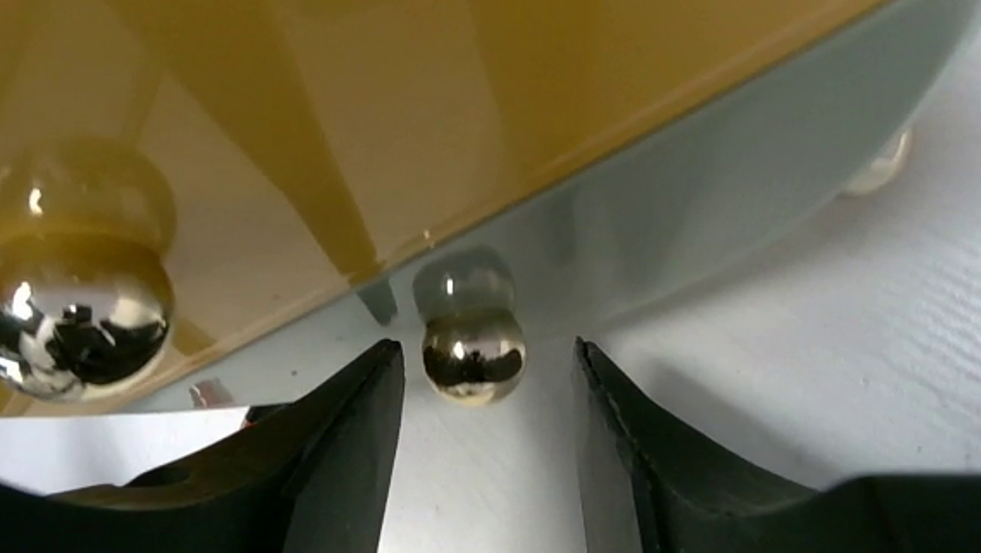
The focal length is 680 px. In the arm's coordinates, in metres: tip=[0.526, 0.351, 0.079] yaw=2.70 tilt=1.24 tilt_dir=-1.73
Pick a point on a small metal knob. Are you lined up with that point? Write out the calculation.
Small metal knob: at (69, 314)
Going straight down, the gripper lands at: (486, 357)
Gap right in the image ~ 0.008 m, ignoring height (the point only appears left of the landing spot because of the viewpoint)
Gap up in the image ~ -0.005 m, ignoring height (the point only appears above the landing spot because of the viewpoint)
Image right, in the arm's axes = (cos(yaw), sin(yaw)) = (cos(2.70), sin(2.70)) = (-0.904, 0.427)
Image up, in the arm's axes = (-sin(yaw), cos(yaw)) = (-0.427, -0.904)
Move = gap right * image right + gap up * image up = 0.008 * (-0.904, 0.427) + (-0.005) * (-0.427, -0.904) = (-0.005, 0.008) m
New position = tip + move = (0.526, 0.351) + (-0.005, 0.008) = (0.521, 0.359) m
Length of the move = sqrt((-0.005)**2 + 0.008**2) = 0.009 m
Lined up (within 0.02 m)? 0.009 < 0.02, so yes
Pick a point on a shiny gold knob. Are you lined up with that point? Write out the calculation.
Shiny gold knob: at (474, 350)
Going straight down, the gripper lands at: (486, 357)
Gap right in the image ~ 0.011 m
Gap up in the image ~ -0.002 m
Image right, in the arm's axes = (cos(yaw), sin(yaw)) = (cos(2.70), sin(2.70)) = (-0.904, 0.427)
Image up, in the arm's axes = (-sin(yaw), cos(yaw)) = (-0.427, -0.904)
Move = gap right * image right + gap up * image up = 0.011 * (-0.904, 0.427) + (-0.002) * (-0.427, -0.904) = (-0.009, 0.007) m
New position = tip + move = (0.526, 0.351) + (-0.009, 0.007) = (0.517, 0.358) m
Length of the move = sqrt((-0.009)**2 + 0.007**2) = 0.011 m
Lined up (within 0.02 m)? 0.011 < 0.02, so yes
